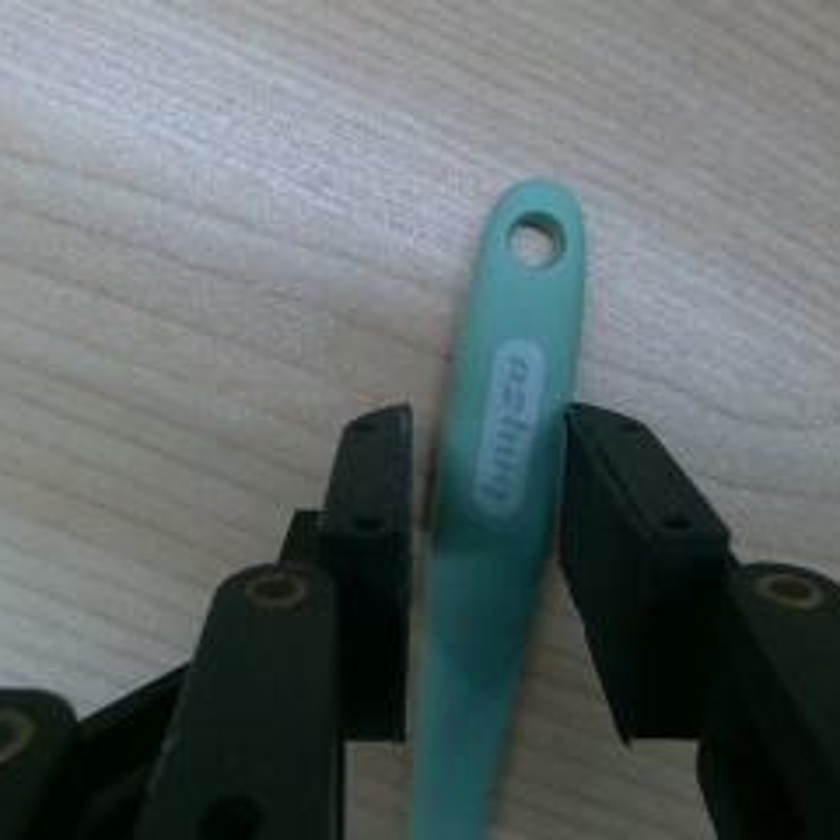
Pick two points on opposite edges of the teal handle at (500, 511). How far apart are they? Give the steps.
Actual span ≈ 1.4 cm
Edge pixels: (437, 502), (551, 520)
Apparent span = √((551 − 437)² + (520 − 502)²) = 115 px
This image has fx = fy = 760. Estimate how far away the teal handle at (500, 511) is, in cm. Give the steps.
Distance from the camera = focal length × actual span ÷ apparent span = 760 × 1.4 ÷ 115 = 9.3 cm
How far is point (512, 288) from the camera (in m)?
0.09
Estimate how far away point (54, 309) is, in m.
0.11
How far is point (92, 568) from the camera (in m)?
0.12
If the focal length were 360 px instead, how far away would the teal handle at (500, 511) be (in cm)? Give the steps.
Distance from the camera = focal length × actual span ÷ apparent span = 360 × 1.4 ÷ 115 = 4.4 cm
